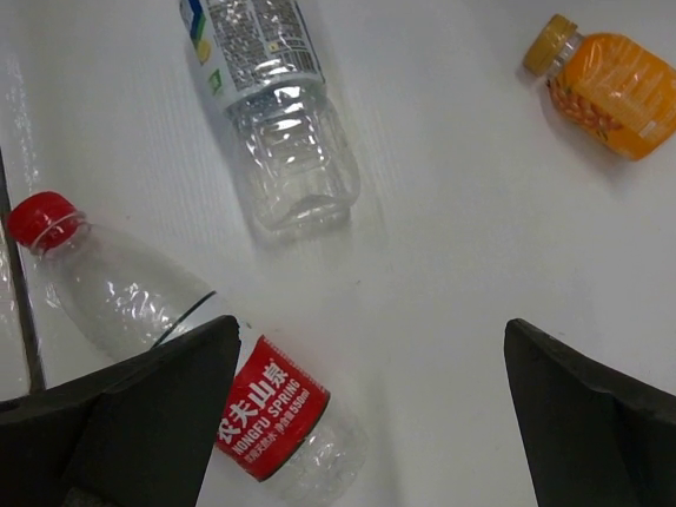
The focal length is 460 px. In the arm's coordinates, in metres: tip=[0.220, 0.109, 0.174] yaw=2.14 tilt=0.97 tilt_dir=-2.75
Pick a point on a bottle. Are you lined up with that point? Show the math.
Bottle: at (610, 86)
Where the gripper would land if lowered vertically: (317, 316)
Gap right in the picture ≈ 0.193 m
Gap up in the picture ≈ 0.158 m
Picture right, in the arm's axes = (cos(yaw), sin(yaw)) = (cos(2.14), sin(2.14)) = (-0.539, 0.842)
Picture up, in the arm's axes = (-sin(yaw), cos(yaw)) = (-0.842, -0.539)
Move = gap right × picture right + gap up × picture up = 0.193 × (-0.539, 0.842) + 0.158 × (-0.842, -0.539) = (-0.237, 0.077) m
New position = tip + move = (0.220, 0.109) + (-0.237, 0.077) = (-0.017, 0.186) m
Length of the move = √((-0.237)² + 0.077²) = 0.249 m
Lined up (within 0.02 m)? 0.249 ≥ 0.02, so no
